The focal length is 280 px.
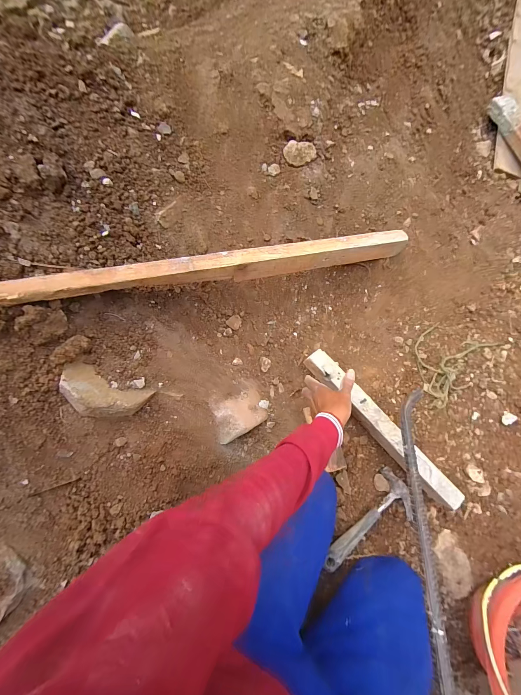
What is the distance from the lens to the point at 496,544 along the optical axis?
24.75 inches

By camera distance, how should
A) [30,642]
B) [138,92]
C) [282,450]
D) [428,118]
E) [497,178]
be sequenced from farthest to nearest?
[497,178], [428,118], [138,92], [282,450], [30,642]

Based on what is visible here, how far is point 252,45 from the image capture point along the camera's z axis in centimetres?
67.6

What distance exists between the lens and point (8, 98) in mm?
484

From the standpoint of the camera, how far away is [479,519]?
643 mm

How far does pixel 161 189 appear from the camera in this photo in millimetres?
582

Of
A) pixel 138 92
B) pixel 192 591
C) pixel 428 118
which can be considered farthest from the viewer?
pixel 428 118

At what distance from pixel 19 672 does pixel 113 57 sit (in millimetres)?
979

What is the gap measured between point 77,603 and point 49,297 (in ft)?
1.382

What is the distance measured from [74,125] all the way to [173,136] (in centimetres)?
18.7

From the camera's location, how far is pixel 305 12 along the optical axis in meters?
0.718

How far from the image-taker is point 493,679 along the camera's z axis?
1.333ft

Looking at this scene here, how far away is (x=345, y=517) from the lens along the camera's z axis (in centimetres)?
61.6

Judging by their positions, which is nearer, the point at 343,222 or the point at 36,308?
the point at 36,308

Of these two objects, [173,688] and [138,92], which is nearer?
[173,688]

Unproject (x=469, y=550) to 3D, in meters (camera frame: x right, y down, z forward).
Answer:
(0.461, 0.449, 0.621)

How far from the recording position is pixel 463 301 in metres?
0.784

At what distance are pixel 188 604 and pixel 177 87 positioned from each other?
886 millimetres

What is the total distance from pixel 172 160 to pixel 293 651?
87.5 centimetres

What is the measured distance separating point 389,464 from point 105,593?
0.611 metres

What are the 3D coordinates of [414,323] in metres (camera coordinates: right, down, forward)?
(0.407, -0.064, 0.744)

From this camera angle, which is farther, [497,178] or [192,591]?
[497,178]

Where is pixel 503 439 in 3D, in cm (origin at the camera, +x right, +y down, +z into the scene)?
(61.4, 23.3, 71.0)
